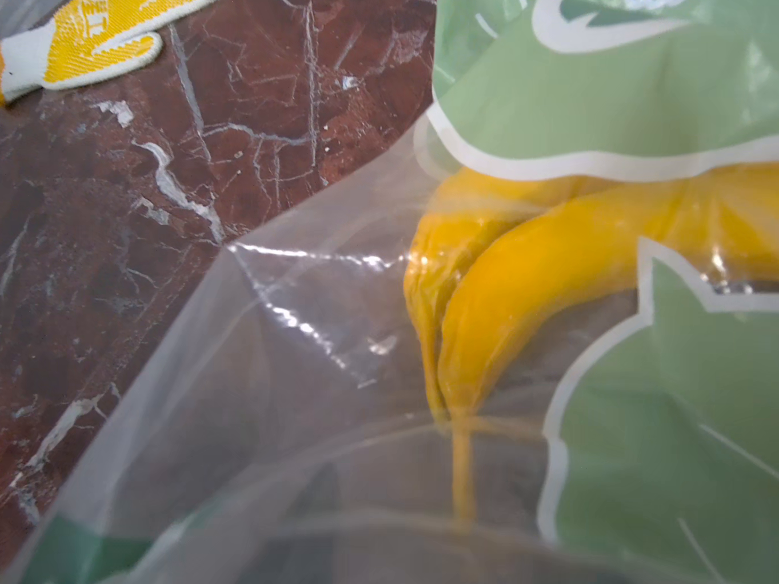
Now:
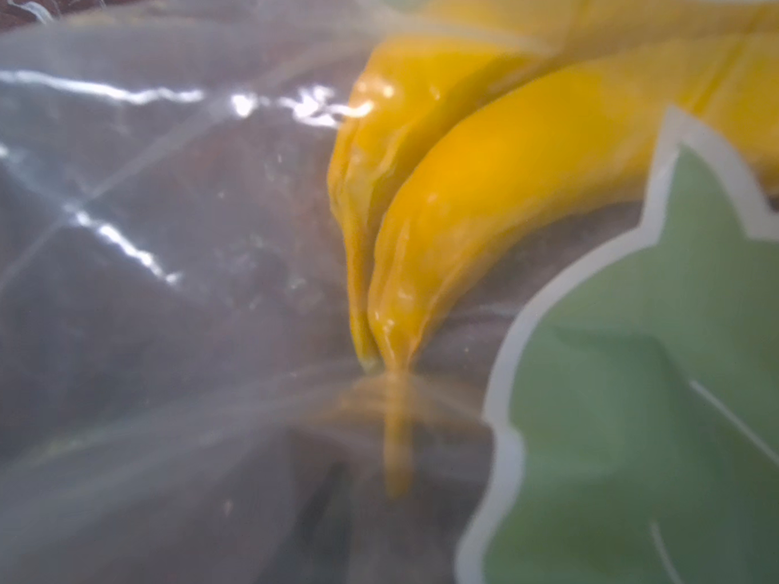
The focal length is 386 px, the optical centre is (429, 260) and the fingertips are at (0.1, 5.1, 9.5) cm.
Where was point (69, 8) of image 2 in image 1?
[178, 148]
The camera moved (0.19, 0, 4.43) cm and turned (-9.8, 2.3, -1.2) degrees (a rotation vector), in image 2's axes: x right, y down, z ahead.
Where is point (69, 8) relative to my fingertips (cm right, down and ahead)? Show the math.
Same point in image 1: (178, 148)
Lens distortion: small
Without the rotation = (178, 148) rotated by (9.8, -2.3, 1.2) degrees = (140, 61)
Disparity in x = 140 - 69 = 71 px
Pixels from centre = 140 - 429 = -289 px
Depth = (focal length * move right - pixels from centre * move ahead) / disparity = (386 * 0.19 - (-289) * 4.43) / 71 = (73.34 - (-1280.27)) / 71 = 1353.61 / 71 = 19.1 cm
Right of the camera ~ -17.9 cm
Down from the camera ~ -11.7 cm
From the fingertips = (right, down, depth) - fingertips = (-17.9, -11.7, 19.1) - (0.1, 5.1, 9.5) = (-18.0, -16.8, 9.6) cm
Would the fingertips close on that exact spot? no
